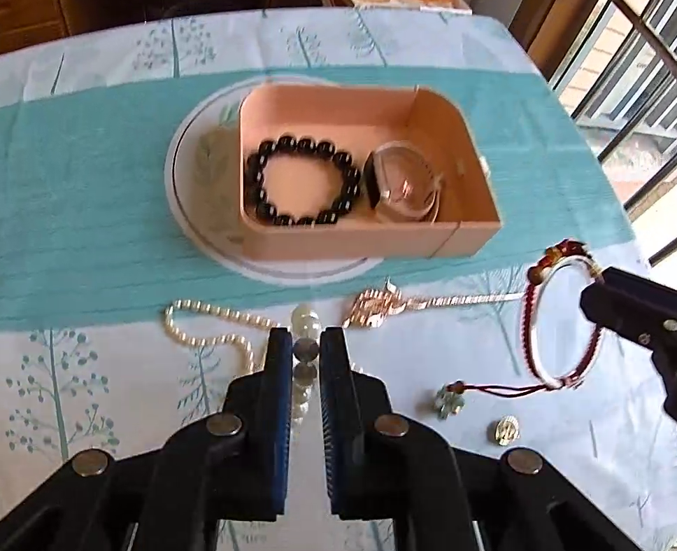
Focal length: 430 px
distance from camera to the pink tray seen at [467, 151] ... 0.316 m
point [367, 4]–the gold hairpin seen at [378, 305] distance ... 0.556 m
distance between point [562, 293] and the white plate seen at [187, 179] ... 0.320 m
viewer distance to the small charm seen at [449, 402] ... 0.271 m
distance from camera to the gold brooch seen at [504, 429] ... 0.274 m
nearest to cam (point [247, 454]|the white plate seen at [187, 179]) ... point [247, 454]
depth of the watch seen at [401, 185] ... 0.321 m
